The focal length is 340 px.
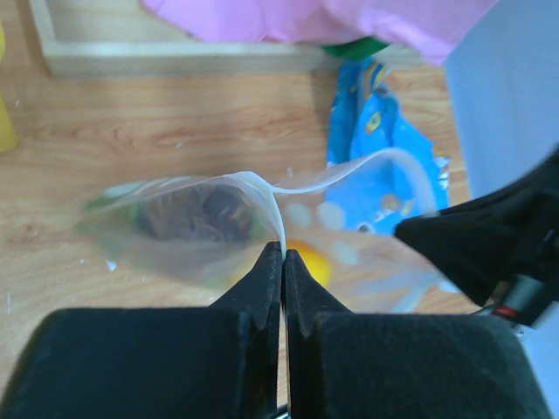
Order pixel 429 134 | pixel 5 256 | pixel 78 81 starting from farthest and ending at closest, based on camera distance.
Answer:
pixel 429 134 → pixel 78 81 → pixel 5 256

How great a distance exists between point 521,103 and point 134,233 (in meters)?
0.672

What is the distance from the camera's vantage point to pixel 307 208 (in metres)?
0.491

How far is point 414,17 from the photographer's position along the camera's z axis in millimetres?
287

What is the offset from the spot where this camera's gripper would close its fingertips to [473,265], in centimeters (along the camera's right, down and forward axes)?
(12.2, 1.6, 6.8)

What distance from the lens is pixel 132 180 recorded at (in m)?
0.388

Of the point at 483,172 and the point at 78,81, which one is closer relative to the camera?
the point at 78,81

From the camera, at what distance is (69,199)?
1.177 ft

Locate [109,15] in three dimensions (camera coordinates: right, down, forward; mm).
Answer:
(-203, -229, 390)

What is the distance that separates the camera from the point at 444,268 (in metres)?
0.238

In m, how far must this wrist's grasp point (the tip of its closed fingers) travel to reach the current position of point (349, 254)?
0.381

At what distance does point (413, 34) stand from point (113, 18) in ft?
1.095

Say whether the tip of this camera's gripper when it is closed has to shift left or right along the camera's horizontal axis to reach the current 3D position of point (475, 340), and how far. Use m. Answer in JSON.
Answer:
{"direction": "right", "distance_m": 0.019}

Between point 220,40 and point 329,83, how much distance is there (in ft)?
0.581

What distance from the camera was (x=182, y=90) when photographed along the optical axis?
1.391 ft

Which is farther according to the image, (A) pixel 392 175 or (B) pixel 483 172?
(B) pixel 483 172

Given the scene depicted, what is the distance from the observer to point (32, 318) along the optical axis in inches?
13.17

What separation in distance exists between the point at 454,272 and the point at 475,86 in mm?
590

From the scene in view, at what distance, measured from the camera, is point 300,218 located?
48.3 cm

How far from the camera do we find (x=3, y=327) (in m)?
0.324

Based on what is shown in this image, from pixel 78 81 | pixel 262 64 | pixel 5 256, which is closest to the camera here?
pixel 5 256

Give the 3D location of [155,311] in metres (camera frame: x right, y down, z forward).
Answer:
(-0.013, 0.010, 0.034)

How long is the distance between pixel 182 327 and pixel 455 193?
684 millimetres

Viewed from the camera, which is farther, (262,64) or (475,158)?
(475,158)

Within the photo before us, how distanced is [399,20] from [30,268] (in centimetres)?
42.1

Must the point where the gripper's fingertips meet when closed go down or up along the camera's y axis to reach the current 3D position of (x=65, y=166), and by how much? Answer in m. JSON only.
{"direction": "up", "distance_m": 0.068}

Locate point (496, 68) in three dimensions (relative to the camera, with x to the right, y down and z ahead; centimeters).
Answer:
(39.7, -27.0, 63.2)
